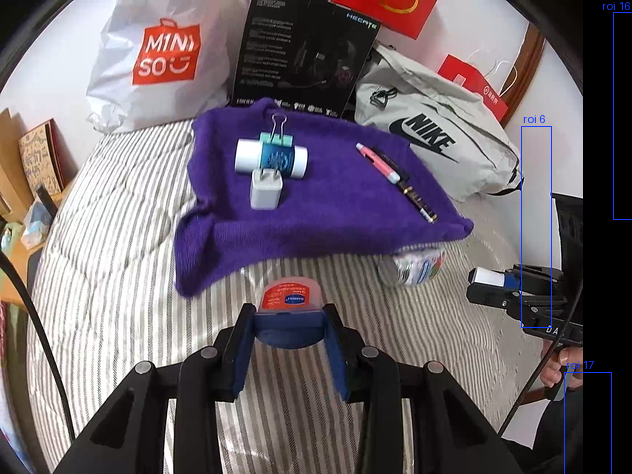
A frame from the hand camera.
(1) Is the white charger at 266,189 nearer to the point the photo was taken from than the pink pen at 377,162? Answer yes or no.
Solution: yes
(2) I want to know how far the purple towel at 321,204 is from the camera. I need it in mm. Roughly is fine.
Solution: roughly 235 mm
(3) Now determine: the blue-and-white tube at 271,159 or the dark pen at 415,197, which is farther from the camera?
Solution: the dark pen
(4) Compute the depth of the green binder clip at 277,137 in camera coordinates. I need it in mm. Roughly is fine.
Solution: roughly 254 mm
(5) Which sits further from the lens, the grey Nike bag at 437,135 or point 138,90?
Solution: the grey Nike bag at 437,135
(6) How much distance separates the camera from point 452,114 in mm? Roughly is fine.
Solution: roughly 266 mm
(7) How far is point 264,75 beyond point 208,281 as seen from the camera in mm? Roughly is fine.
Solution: roughly 112 mm
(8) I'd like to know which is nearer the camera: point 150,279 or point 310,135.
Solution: point 150,279
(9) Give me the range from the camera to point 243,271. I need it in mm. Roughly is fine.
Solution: roughly 183 mm
